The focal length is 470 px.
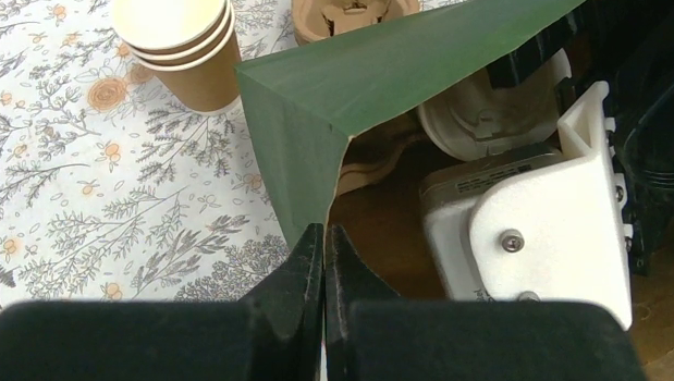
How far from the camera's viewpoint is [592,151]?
110 mm

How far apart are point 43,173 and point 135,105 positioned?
104 millimetres

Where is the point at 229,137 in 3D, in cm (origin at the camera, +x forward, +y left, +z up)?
(42.8, 9.9, 4.9)

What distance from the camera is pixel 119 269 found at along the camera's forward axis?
38.9cm

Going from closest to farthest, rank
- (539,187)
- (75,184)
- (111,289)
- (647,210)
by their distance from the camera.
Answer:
(539,187)
(647,210)
(111,289)
(75,184)

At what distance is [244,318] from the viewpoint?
4.0 cm

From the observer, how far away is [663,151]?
0.149 meters

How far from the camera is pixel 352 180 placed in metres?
0.342

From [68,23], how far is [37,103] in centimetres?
10.3

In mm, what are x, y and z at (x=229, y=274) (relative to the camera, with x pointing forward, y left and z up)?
(380, 87, -68)

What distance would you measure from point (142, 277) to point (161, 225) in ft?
0.147

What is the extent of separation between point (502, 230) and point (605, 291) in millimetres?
30

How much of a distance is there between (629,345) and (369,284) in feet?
0.207

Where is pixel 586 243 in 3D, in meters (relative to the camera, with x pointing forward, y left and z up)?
(0.112, -0.060, -0.013)

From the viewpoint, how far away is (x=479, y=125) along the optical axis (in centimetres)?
27.0

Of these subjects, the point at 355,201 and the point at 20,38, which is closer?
the point at 355,201

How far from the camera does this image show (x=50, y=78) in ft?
1.544

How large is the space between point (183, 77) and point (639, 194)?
1.043ft

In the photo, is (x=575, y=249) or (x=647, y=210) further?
(x=647, y=210)

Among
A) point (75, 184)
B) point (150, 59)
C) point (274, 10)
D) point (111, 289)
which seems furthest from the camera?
point (274, 10)

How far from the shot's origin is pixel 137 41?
12.88 inches

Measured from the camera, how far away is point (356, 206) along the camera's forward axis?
1.129 ft

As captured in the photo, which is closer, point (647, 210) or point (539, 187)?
point (539, 187)
